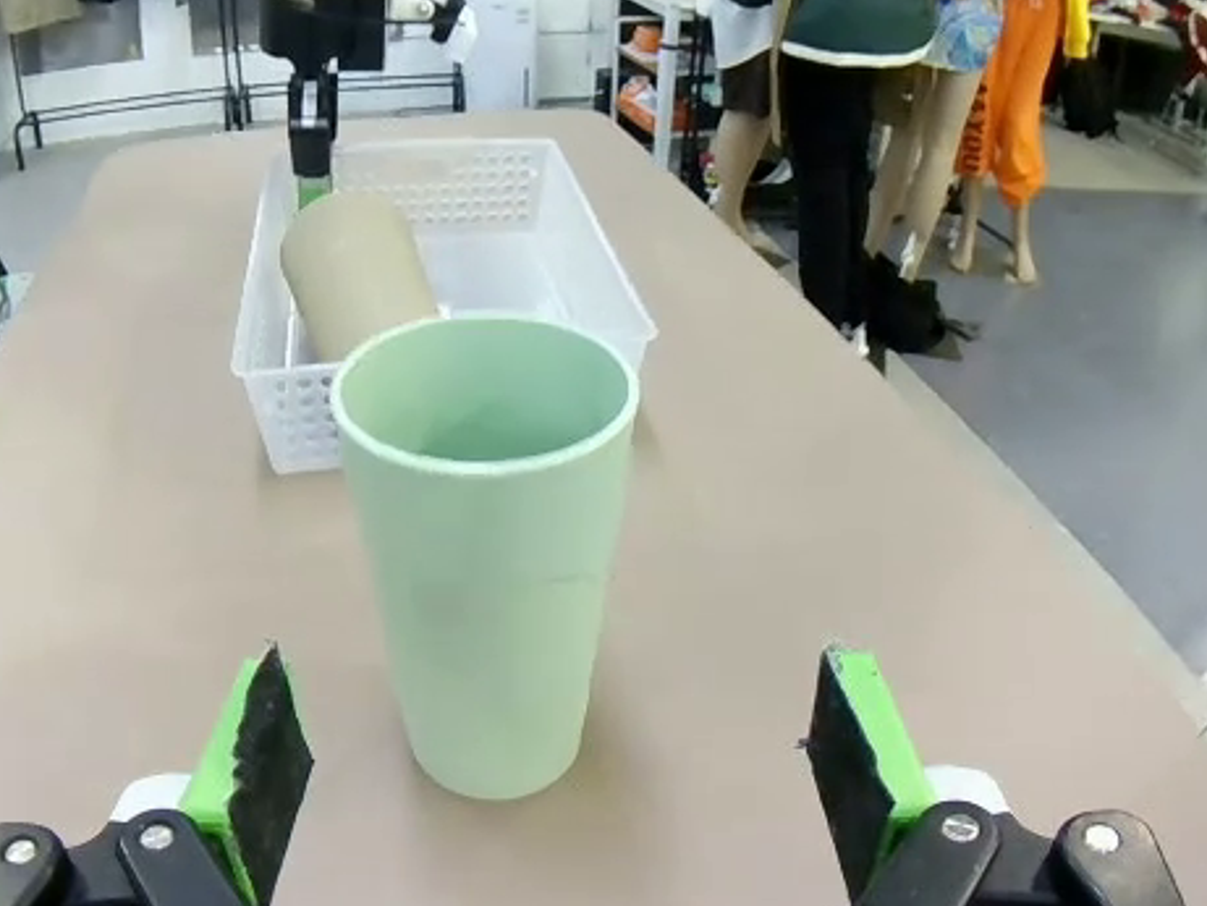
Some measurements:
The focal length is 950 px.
* **the table near [106, 522] camera depth (millimetres):** 446
* **basket pixel:** [587, 271]
* **tan cup position in the image:** [349, 265]
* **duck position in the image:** Not found.
* **green cup position in the image:** [490, 548]
